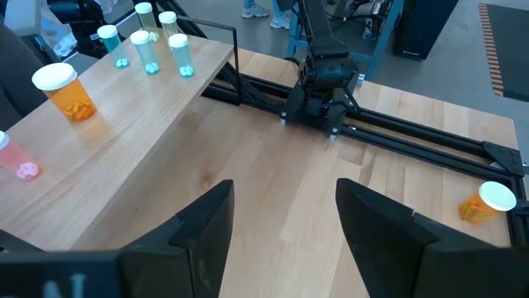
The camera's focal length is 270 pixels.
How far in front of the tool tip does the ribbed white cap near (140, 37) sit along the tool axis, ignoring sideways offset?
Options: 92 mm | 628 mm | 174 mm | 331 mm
331 mm
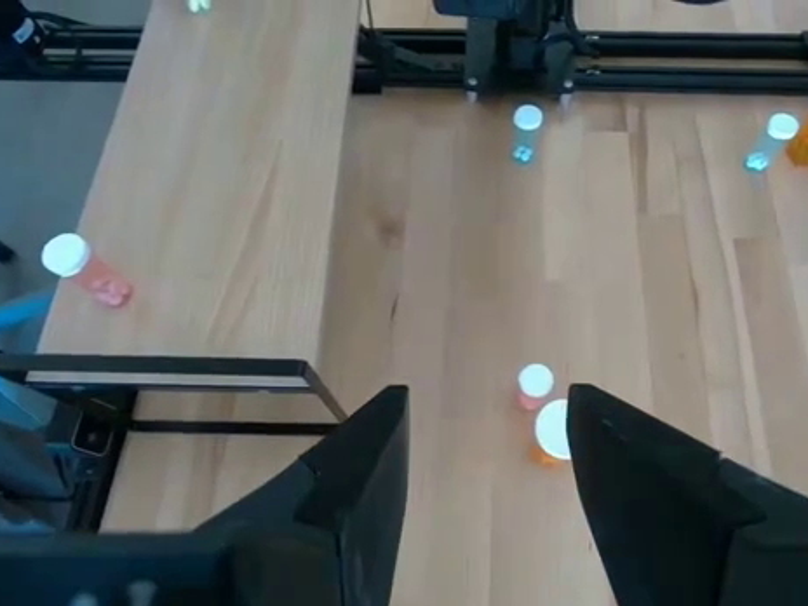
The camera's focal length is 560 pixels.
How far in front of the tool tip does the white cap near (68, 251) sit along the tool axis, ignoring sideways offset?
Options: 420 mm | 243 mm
243 mm
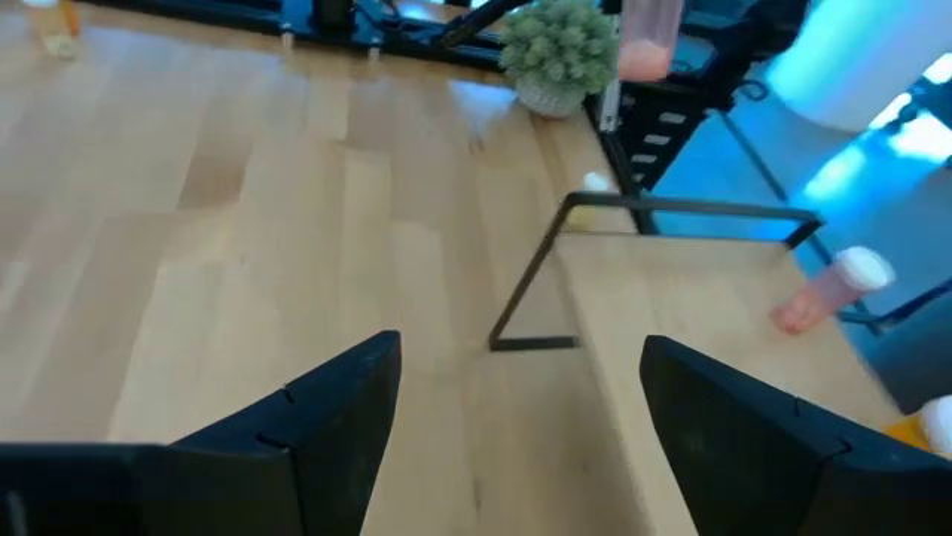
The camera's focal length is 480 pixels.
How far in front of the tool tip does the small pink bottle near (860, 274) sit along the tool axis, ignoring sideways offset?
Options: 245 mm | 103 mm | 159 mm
159 mm
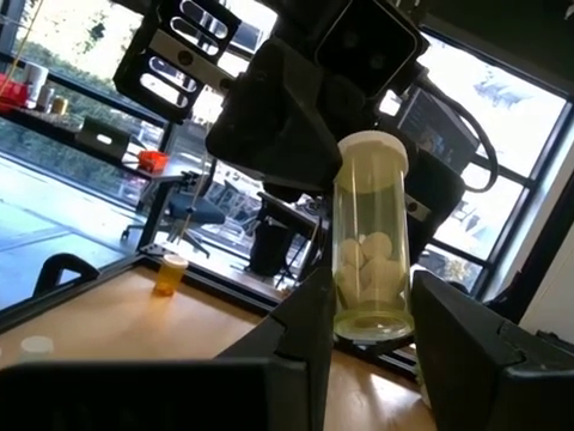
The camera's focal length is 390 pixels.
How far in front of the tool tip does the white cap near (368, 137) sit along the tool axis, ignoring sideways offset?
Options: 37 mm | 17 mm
37 mm
